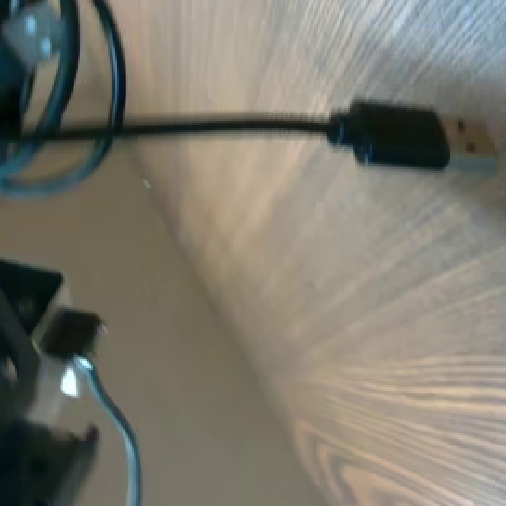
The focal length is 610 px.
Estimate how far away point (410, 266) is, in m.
0.274
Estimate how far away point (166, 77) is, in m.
0.502
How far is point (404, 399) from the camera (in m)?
0.354
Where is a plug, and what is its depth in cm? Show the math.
Position in the image: (395, 134)
Endpoints: (334, 129), (493, 146)
Size in pixels = √((493 − 334)² + (146 − 129)²) = 160 px
True size ≈ 5.1 cm
Distance from the camera = focal length × true size ÷ size in pixels = 610 × 5.1 ÷ 160 = 19.4 cm
